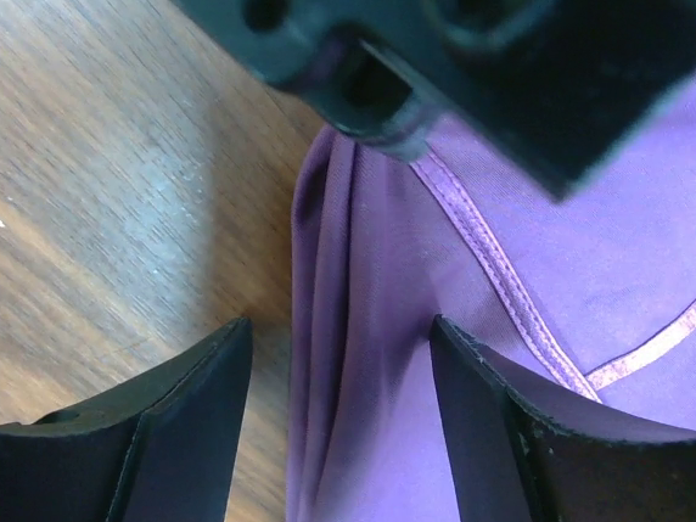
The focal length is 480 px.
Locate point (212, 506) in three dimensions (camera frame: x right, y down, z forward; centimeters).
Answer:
(-3.0, 5.5, 10.5)

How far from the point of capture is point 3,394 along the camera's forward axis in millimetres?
154

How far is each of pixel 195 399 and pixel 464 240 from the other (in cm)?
9.2

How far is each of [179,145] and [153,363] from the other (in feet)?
0.232

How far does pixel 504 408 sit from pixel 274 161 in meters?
0.090

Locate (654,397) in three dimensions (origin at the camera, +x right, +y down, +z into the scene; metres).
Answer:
(0.112, 0.050, 0.174)

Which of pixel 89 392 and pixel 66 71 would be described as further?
pixel 89 392

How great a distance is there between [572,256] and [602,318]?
0.088 feet

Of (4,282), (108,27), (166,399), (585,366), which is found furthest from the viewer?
(585,366)

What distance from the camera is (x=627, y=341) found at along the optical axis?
0.165 metres

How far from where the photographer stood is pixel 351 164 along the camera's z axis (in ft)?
0.439

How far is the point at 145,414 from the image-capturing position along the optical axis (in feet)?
0.245

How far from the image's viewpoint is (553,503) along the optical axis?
6.4cm

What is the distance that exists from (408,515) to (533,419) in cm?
13.6

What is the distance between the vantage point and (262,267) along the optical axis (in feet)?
0.479

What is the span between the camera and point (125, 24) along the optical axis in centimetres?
12.2

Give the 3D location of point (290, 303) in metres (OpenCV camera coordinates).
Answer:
(-0.018, 0.013, 0.151)

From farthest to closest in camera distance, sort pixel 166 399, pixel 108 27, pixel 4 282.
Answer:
pixel 4 282 > pixel 108 27 > pixel 166 399

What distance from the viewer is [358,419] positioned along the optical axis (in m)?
0.161

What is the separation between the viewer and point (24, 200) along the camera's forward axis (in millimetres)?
134

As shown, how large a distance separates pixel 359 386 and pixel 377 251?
1.81 inches

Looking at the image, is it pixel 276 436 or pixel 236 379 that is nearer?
pixel 236 379

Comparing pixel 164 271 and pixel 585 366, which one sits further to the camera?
pixel 585 366
